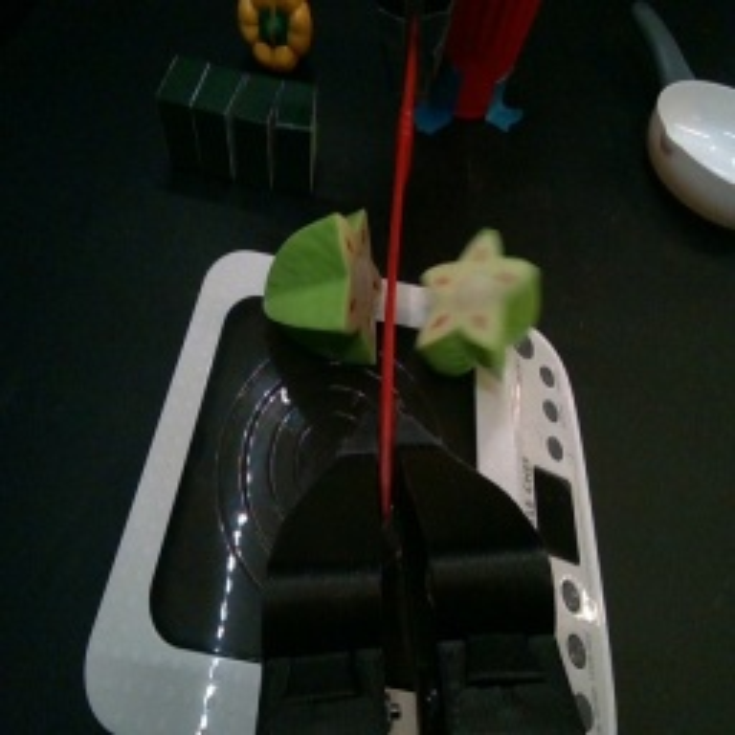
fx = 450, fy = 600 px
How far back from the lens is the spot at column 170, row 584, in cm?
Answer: 17.5
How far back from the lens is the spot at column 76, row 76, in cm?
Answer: 35.4
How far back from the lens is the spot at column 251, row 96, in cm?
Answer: 29.6
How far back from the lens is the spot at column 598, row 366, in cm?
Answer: 27.2
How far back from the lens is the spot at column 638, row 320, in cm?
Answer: 29.2
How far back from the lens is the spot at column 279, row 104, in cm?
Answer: 29.5
